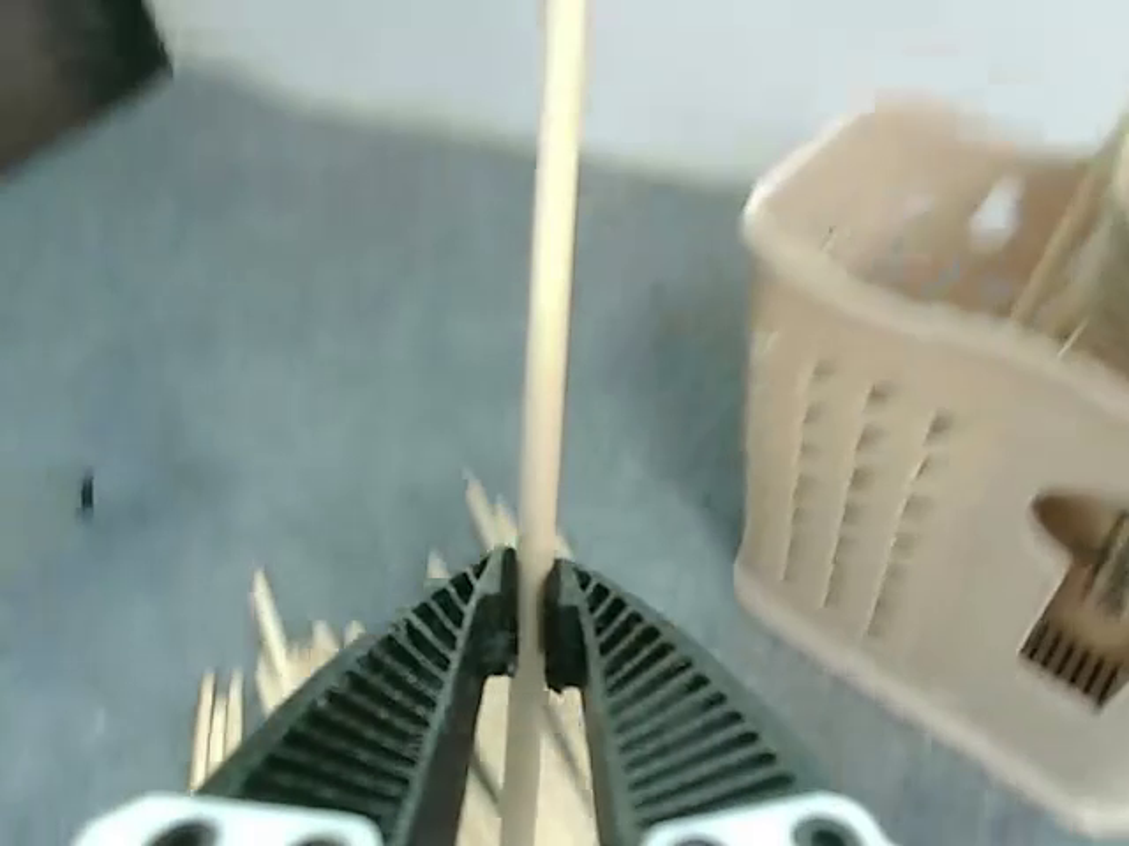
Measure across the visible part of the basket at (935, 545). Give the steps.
True span ≈ 18.9 cm
Opposite edges: (932, 103), (932, 732)
Span in the image = 732 - 103 = 629 px
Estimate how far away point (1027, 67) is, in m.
0.355
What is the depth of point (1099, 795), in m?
0.224
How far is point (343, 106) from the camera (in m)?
0.578
